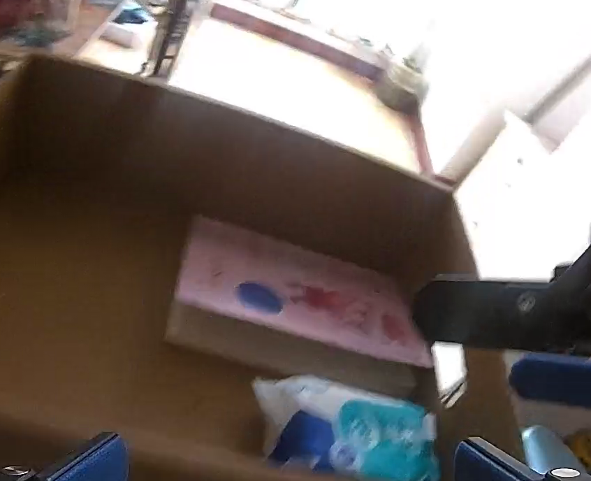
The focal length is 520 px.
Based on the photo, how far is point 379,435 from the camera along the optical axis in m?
0.32

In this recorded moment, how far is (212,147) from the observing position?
0.39 metres

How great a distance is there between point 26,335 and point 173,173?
16.7cm

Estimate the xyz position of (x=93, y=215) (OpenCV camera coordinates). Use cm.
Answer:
(-16.1, -2.3, 40.1)

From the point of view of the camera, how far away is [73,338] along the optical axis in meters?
0.32

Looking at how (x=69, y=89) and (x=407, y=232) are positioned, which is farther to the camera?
(x=407, y=232)

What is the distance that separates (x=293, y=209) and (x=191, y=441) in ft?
0.69

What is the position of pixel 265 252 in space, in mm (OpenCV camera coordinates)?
(-24, 9, 416)

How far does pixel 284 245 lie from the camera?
0.44 metres

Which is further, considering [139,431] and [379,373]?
[379,373]

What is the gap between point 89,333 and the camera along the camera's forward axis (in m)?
0.33

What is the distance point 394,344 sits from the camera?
381 millimetres

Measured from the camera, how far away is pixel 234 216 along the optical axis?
436 mm

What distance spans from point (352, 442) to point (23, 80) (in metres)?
0.34

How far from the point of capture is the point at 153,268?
0.39 m

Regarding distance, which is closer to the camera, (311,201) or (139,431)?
(139,431)

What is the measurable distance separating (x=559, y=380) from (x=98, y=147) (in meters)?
0.34

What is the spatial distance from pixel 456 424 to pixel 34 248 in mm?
332

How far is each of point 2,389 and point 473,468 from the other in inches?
10.79

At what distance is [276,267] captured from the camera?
0.41 m

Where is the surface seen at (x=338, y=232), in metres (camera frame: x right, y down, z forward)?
(0.037, -0.007, 0.453)
